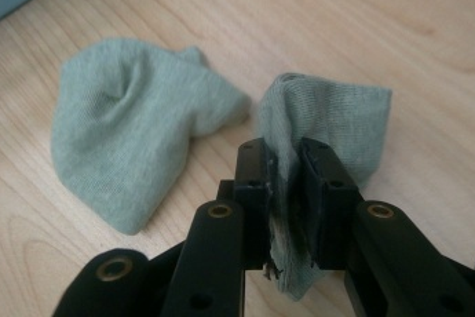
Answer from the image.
Do you know how wide the soft grey-green sock at (x=145, y=99) is?
(A) 6 in
(B) 2 in
(C) 1 in
(D) 4 in
-> D
depth from camera for the soft grey-green sock at (x=145, y=99)
(A) 3 in
(B) 5 in
-> B
